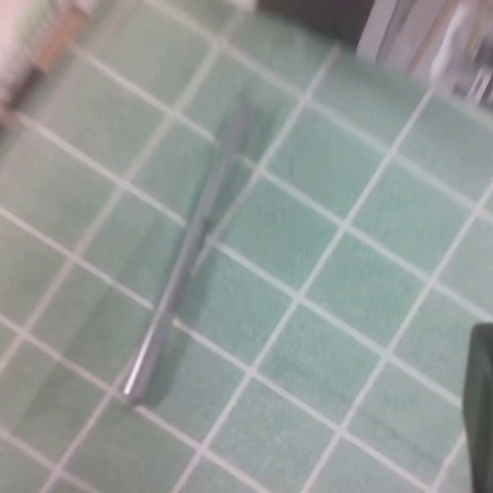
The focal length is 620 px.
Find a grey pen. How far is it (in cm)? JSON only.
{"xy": [236, 125], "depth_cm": 29.1}
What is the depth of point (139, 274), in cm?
28.2
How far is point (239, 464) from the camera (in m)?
0.276
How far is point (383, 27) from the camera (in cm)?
28.6
